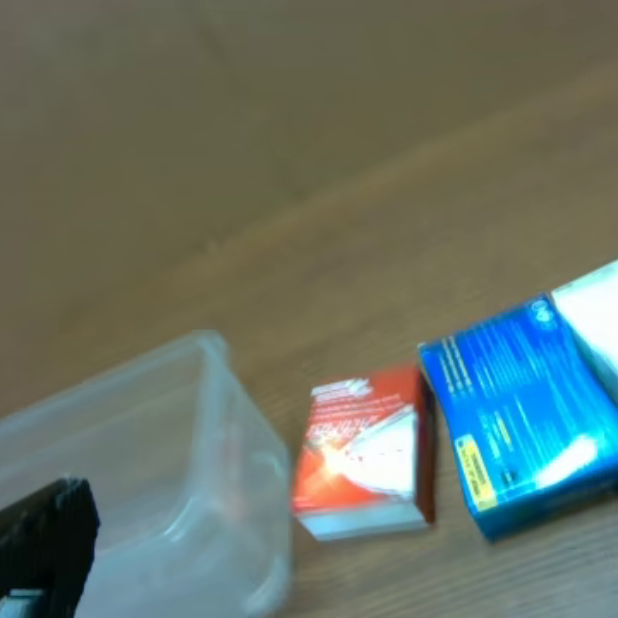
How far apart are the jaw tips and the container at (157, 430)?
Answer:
I'd put it at 311 millimeters.
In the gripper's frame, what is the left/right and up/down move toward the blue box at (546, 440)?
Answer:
The gripper should go 89 millimeters right and 91 millimeters down.
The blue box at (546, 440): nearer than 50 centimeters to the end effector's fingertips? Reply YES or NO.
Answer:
YES
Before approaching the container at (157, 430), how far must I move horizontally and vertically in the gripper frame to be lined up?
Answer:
Go 132 millimeters left and 159 millimeters down.
